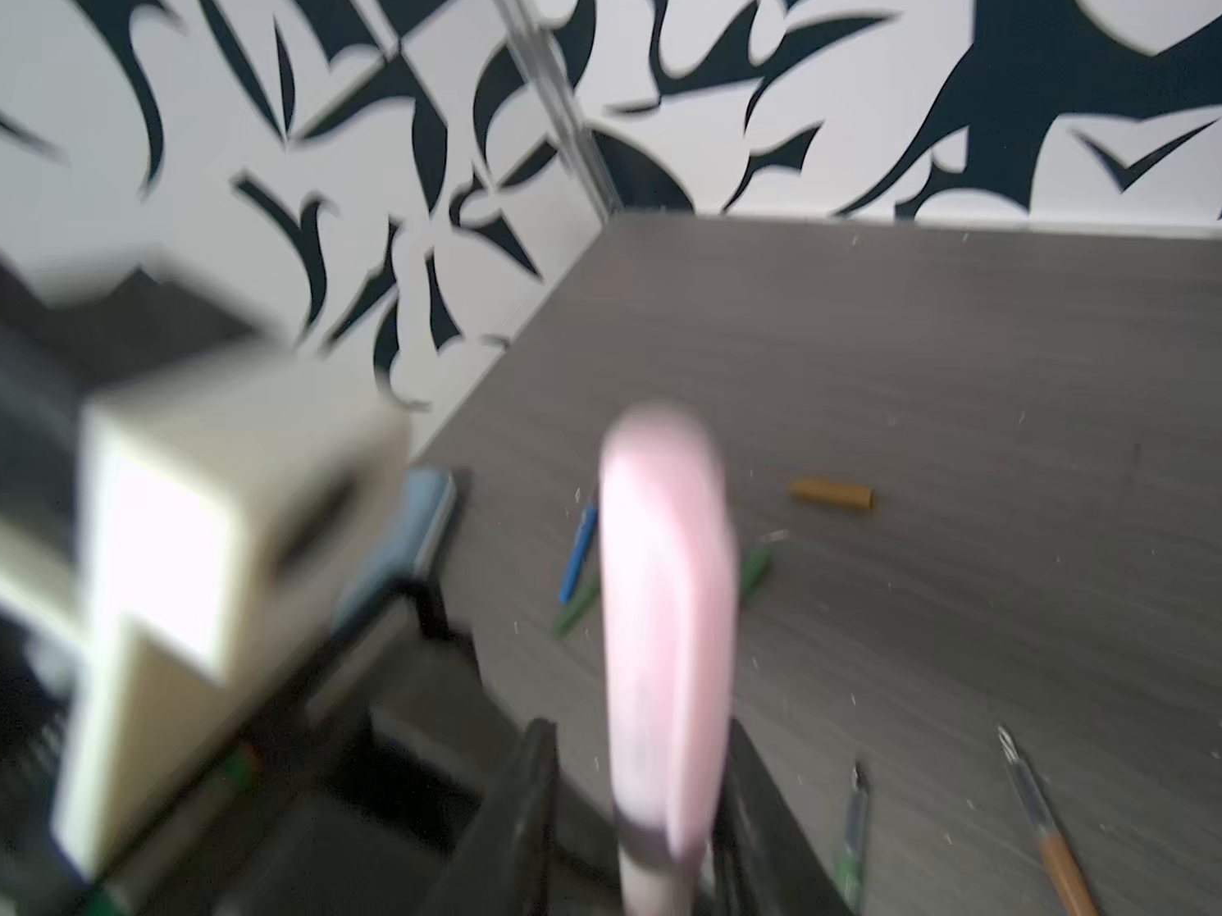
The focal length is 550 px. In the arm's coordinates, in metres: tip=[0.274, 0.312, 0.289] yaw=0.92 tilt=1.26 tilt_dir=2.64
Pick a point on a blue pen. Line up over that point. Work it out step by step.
Blue pen: at (581, 552)
Going straight down, the gripper lands at: (865, 904)
Error right in the image ≈ -0.164 m
Error up in the image ≈ 0.222 m
Image right, in the arm's axes = (cos(yaw), sin(yaw)) = (cos(0.92), sin(0.92)) = (0.606, 0.796)
Image up, in the arm's axes = (-sin(yaw), cos(yaw)) = (-0.796, 0.606)
Move = error right × image right + error up × image up = -0.164 × (0.606, 0.796) + 0.222 × (-0.796, 0.606) = (-0.276, 0.004) m
Target = tip + move = (0.274, 0.312) + (-0.276, 0.004) = (-0.002, 0.316) m
Length of the move = √((-0.276)² + 0.004²) = 0.276 m
Lined up to begin with (within 0.02 m)? 0.276 ≥ 0.02, so no
